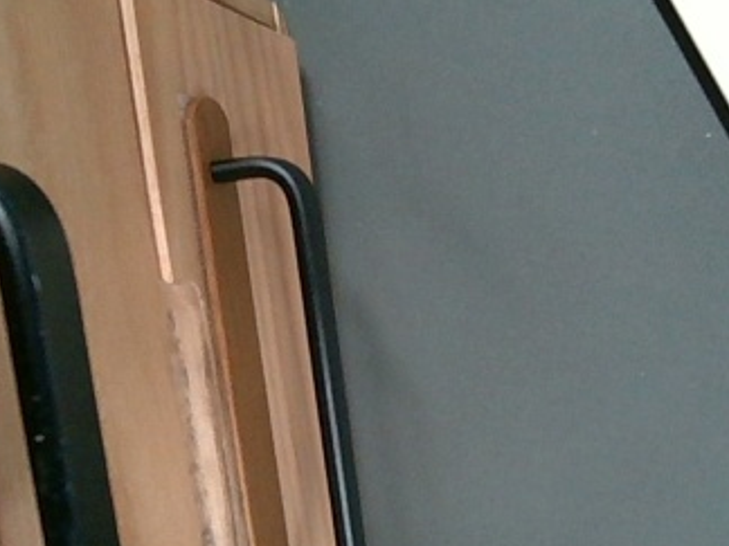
depth of the surface at (212,115)
The surface at (212,115) appears at a camera distance of 11.5 in.

depth of the surface at (32,52)
The surface at (32,52) appears at a camera distance of 8.0 in.

depth of the surface at (622,243)
The surface at (622,243) appears at a camera distance of 15.1 in.

depth of the surface at (491,66)
The surface at (491,66) appears at a camera distance of 15.3 in.

